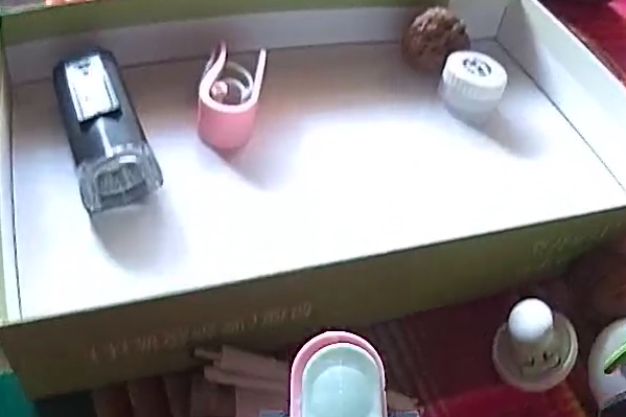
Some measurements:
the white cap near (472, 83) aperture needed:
3 centimetres.
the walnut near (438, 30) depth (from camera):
26 centimetres.
